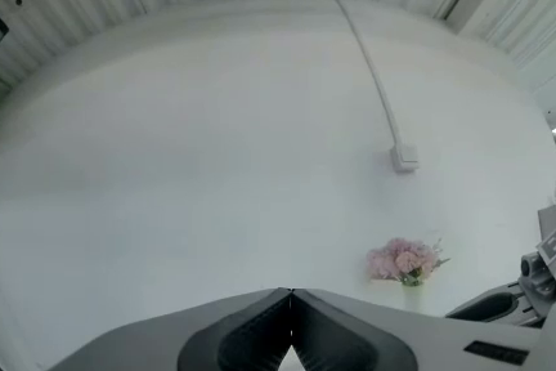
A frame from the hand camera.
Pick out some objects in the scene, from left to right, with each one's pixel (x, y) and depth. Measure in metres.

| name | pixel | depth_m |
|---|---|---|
| white wall outlet box | [404, 157] | 0.615 |
| pink flower bouquet | [409, 263] | 0.368 |

